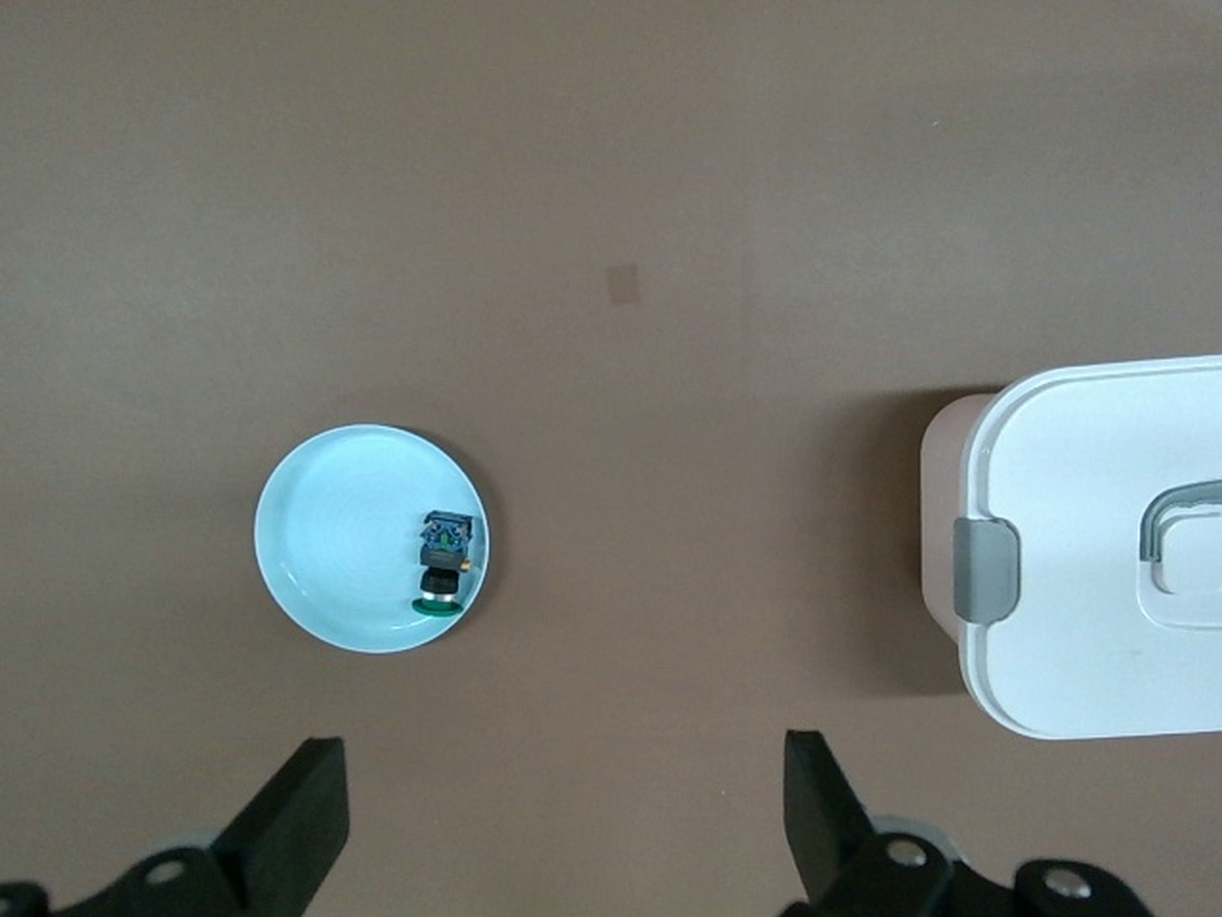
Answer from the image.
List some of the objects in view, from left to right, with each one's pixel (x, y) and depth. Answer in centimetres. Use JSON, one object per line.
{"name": "light blue plate", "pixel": [338, 520], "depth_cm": 59.8}
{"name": "small toy figure", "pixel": [443, 551], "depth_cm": 57.3}
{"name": "white storage box", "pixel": [1072, 518], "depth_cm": 44.0}

